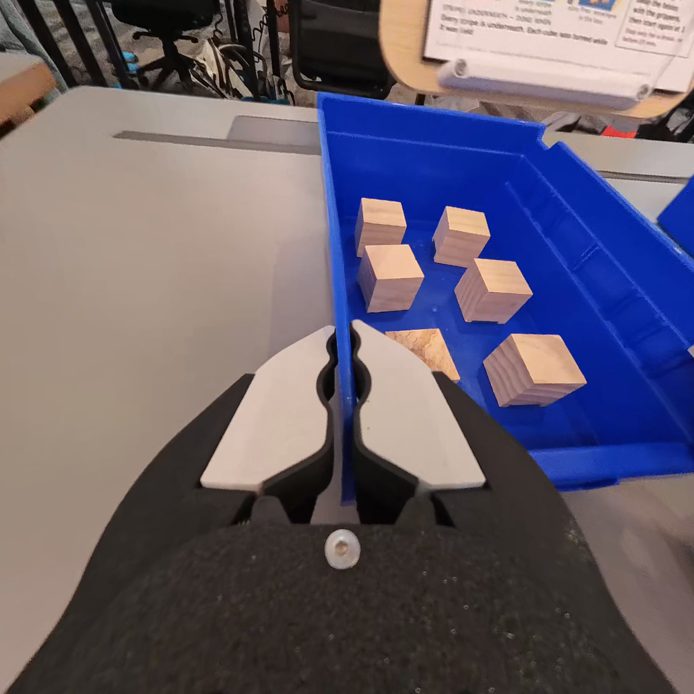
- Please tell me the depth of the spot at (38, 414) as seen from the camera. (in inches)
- I'd estimate 7.7 inches.
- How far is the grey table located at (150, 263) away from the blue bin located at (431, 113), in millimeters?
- Around 291 millimeters, point to point.
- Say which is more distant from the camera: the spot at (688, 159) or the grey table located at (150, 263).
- The spot at (688, 159).
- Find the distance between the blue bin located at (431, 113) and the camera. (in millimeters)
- It's about 253 millimeters away.
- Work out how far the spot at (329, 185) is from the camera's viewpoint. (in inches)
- 6.6 inches from the camera.
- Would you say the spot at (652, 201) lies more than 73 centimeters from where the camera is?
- nope
